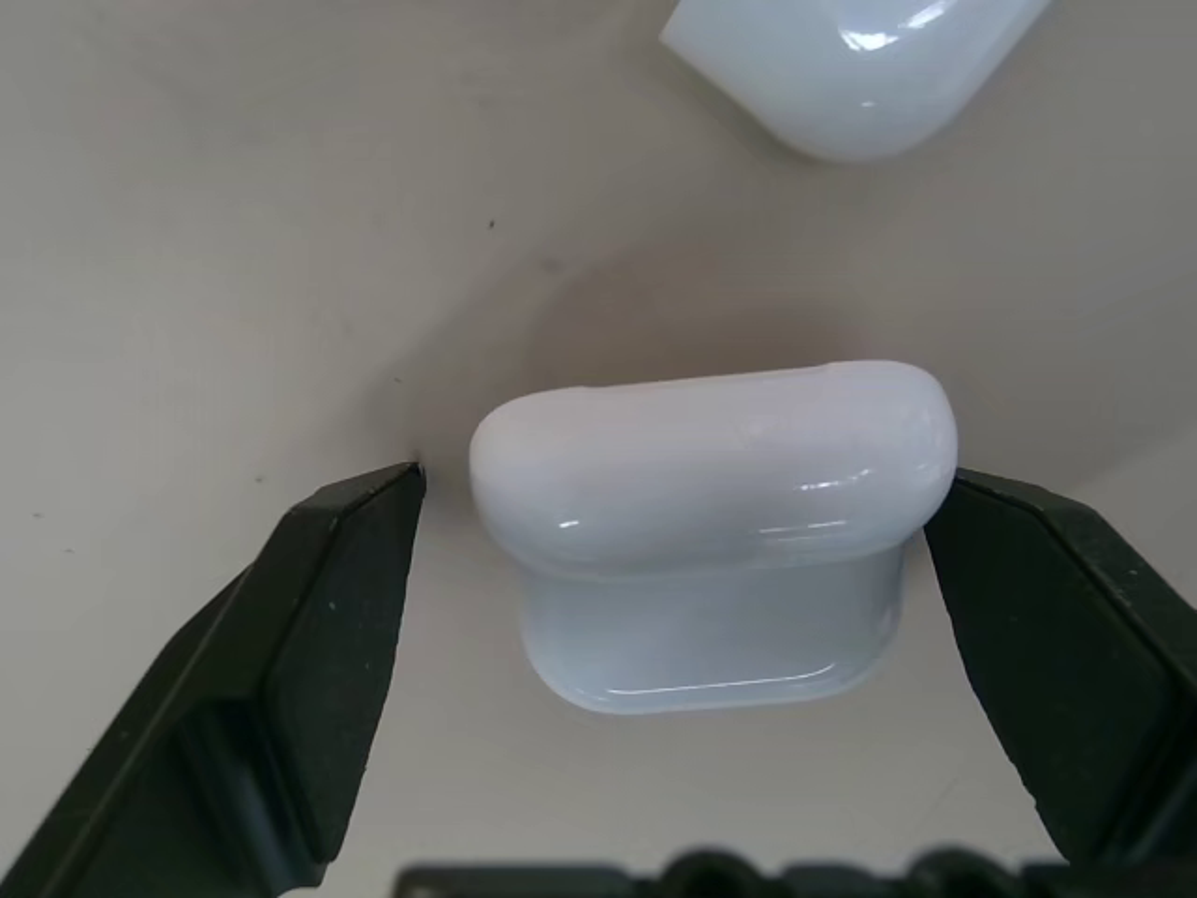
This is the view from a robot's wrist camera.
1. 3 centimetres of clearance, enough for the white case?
no
